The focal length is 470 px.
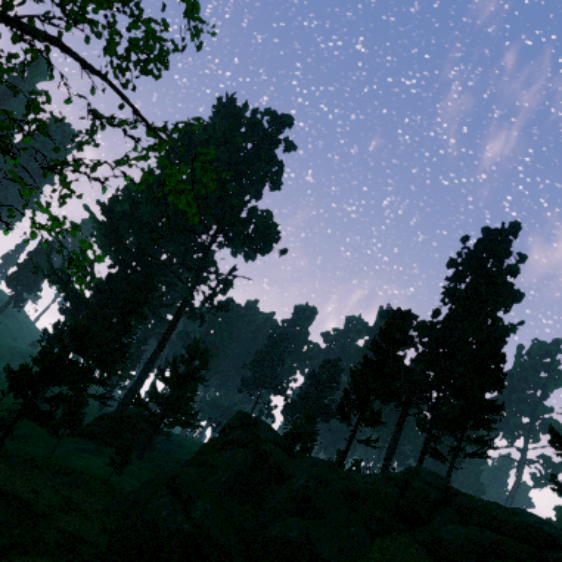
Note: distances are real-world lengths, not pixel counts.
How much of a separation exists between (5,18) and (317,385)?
6802cm

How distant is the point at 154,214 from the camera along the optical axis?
69.5 meters

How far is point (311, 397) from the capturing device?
7172cm

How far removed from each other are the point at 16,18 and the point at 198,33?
4453 mm

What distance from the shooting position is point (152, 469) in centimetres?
5070

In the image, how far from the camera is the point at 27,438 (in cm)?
4869

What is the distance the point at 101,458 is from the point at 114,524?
2538 centimetres

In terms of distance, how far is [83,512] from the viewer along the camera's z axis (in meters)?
25.0

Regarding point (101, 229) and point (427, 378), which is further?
point (101, 229)

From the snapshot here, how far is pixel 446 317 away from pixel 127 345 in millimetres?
42255

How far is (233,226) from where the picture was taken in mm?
67991

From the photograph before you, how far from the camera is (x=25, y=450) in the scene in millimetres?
37183

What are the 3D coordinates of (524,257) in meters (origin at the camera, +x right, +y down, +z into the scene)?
(31.11, -2.37, 66.80)

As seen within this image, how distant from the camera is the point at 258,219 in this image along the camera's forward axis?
223 ft

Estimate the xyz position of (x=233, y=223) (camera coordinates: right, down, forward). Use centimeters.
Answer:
(-697, -760, 6748)

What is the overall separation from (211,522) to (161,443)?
5172 cm

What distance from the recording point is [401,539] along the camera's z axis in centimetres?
2720

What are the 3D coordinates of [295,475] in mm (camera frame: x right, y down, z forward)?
(977, 13778, 31907)

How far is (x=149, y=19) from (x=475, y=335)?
57.5 m
